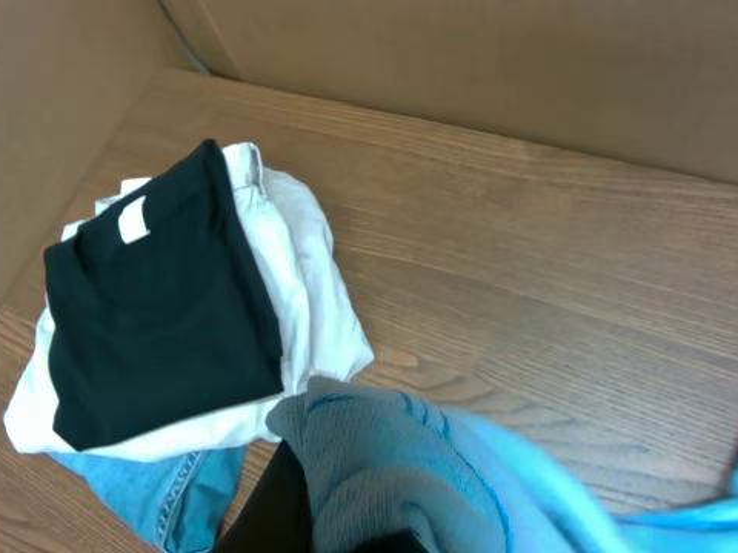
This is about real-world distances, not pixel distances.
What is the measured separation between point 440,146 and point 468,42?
11.7 cm

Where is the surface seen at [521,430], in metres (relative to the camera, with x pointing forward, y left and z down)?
(0.420, -0.124, 0.126)

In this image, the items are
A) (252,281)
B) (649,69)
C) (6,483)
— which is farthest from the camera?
(6,483)

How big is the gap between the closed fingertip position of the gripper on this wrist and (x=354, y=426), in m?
0.009

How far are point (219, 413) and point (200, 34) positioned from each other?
1.567 feet

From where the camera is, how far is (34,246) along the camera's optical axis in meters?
0.564

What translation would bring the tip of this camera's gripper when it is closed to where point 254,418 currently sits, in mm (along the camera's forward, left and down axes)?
(302, 83, 81)

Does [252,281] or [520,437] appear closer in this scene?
[252,281]

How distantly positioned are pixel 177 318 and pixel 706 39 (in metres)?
0.430

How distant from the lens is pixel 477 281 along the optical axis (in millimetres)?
477

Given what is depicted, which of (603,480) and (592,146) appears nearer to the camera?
(603,480)

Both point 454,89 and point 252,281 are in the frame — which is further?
point 454,89

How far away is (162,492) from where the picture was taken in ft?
1.329

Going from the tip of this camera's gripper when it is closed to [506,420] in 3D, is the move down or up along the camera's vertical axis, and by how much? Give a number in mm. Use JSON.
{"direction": "down", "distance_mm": 85}

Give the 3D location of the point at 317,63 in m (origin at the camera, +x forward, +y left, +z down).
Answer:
(0.556, 0.059, -0.239)

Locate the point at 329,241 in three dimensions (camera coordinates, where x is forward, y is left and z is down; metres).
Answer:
(0.457, 0.037, -0.032)

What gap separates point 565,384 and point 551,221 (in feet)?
0.508

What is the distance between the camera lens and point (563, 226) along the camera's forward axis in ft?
1.597

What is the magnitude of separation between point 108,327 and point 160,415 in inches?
3.27

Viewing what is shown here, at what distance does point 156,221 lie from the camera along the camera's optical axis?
38.5cm

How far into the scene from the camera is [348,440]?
91mm

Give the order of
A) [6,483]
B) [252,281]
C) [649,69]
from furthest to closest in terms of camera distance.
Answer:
[6,483] > [649,69] > [252,281]

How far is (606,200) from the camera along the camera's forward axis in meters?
0.491

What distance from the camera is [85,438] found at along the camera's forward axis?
1.211ft

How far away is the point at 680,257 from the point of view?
1.510ft

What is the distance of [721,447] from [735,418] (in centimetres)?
2.6

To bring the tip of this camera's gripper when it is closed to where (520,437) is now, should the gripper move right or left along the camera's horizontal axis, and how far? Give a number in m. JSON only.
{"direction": "right", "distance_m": 0.130}
